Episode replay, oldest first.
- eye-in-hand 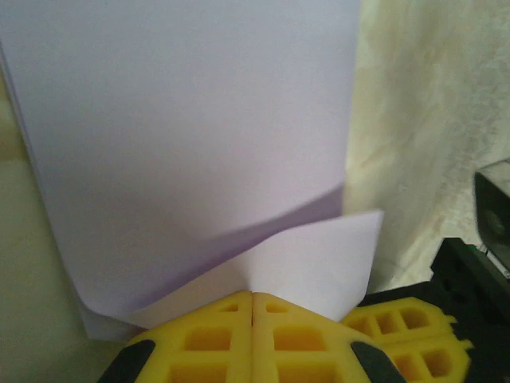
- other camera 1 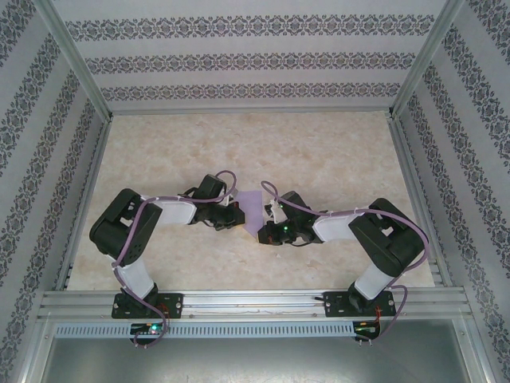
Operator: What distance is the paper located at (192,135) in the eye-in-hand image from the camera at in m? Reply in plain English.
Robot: The camera is 0.071 m from the paper located at (192,135) in the eye-in-hand image.
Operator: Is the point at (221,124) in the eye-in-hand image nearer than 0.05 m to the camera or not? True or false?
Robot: false
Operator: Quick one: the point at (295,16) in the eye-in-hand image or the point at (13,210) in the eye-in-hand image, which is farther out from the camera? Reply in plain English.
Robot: The point at (295,16) in the eye-in-hand image is the farther one.
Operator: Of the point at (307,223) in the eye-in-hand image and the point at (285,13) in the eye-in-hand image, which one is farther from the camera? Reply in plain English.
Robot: The point at (307,223) in the eye-in-hand image lies farther out.
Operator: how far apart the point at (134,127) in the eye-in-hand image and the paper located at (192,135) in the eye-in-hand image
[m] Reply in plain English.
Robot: About 0.014 m, straight-line.
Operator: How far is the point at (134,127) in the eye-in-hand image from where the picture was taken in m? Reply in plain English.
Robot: Estimated at 0.061 m.
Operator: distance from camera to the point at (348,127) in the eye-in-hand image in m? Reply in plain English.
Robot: Approximately 0.118 m.
